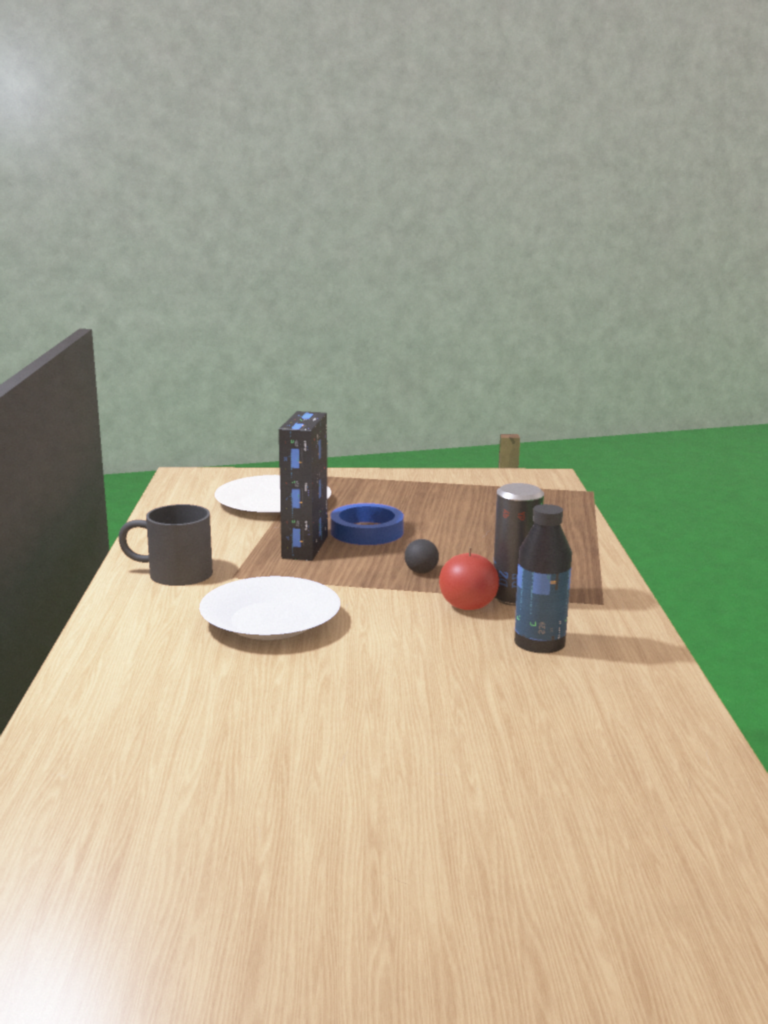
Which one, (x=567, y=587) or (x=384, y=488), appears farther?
(x=384, y=488)

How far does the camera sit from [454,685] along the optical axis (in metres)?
1.06

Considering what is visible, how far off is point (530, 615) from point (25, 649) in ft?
2.09

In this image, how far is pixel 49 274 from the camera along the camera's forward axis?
13.327 ft

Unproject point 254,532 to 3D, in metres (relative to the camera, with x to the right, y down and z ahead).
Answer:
(-0.175, 0.028, 1.456)

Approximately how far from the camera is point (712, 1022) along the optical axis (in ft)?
2.17

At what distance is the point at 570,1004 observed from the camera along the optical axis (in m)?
0.67

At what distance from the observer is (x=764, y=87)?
4.68m

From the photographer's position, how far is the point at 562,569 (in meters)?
1.10

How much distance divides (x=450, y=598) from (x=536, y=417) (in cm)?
375.2

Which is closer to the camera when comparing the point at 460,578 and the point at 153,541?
the point at 460,578

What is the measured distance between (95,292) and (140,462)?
702 mm

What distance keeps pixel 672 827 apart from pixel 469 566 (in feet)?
1.38

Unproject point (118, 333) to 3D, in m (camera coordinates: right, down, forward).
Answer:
(-1.037, -0.697, 4.207)

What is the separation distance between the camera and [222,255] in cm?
422.9

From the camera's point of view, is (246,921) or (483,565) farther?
(483,565)

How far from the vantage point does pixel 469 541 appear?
4.697ft
